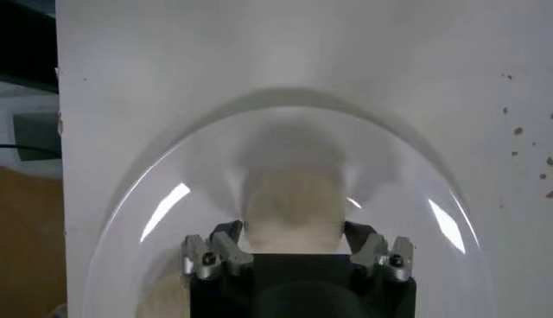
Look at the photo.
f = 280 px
Query: Depth to the plate at (x=156, y=216), please.
Result: 22.8 cm.
Query: Estimate how far from the lens the spot at (x=458, y=145) is.
Result: 25.5 cm.
Query: depth of the spot at (x=0, y=170) relative to the spot at (x=115, y=47), how much more
Result: 70.2 cm.
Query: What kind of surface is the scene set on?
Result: It is set on a plain white tabletop with a few small brown marks or crumbs on the right.
Query: What's the distance from my viewpoint to the spot at (x=148, y=250)?
Result: 22.9 cm.
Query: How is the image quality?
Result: Dim and somewhat blurry
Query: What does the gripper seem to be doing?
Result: Picking up or placing a pale, rounded item
